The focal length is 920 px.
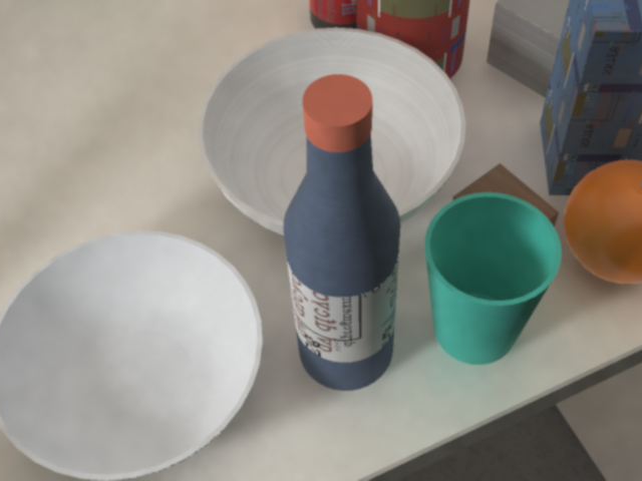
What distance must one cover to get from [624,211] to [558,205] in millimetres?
91

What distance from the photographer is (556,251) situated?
19.88 inches

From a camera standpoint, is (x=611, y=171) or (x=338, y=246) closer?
(x=338, y=246)

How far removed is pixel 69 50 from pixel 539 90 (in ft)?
1.225

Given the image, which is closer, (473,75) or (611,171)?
(611,171)

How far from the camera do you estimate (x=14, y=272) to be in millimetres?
624

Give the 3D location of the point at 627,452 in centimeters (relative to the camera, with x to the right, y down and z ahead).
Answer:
(44.7, 30.9, 133.7)

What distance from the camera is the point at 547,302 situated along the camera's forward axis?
1.953ft

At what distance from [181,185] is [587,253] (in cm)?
28.5

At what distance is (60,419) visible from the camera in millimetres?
551

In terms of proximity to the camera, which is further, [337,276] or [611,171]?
[611,171]

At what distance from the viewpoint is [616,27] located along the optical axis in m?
0.514

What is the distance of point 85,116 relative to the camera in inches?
27.57

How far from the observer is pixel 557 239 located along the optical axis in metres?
0.509

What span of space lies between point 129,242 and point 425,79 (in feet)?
0.766

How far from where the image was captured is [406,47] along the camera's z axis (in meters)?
0.642

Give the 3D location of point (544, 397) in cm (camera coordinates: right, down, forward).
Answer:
(13.7, 9.7, 56.3)
